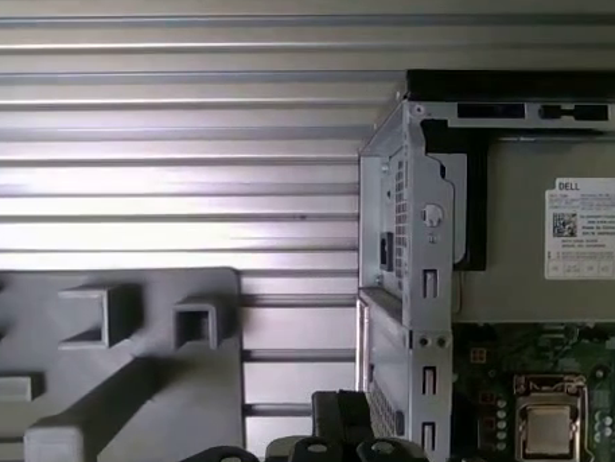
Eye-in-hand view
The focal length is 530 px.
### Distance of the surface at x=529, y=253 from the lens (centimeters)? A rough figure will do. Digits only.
22

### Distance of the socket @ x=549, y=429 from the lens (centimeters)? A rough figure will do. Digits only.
36

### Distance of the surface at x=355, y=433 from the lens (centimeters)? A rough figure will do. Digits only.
13

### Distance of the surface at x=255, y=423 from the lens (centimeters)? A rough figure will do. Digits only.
38

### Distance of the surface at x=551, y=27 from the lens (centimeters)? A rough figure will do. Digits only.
38

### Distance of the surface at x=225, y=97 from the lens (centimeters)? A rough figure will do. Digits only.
38

